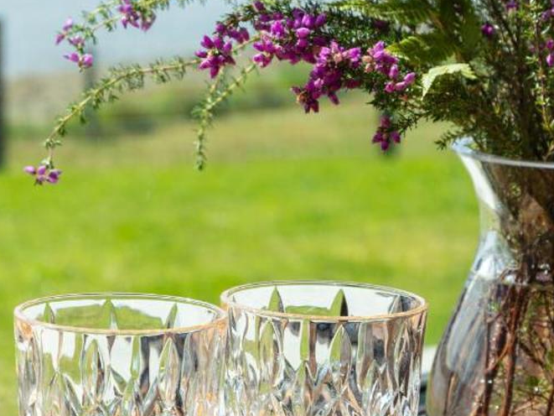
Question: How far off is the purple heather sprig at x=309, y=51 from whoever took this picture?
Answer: Approx. 94.1 cm.

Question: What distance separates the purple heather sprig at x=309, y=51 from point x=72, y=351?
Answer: Approx. 16.4 cm.

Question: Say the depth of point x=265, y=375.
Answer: Approx. 90.3 cm.

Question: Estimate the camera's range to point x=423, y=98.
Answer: Approx. 94.4 cm.

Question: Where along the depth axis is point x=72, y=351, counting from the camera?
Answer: Approx. 87.3 cm.

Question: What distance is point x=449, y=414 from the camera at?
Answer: Approx. 98.9 cm.

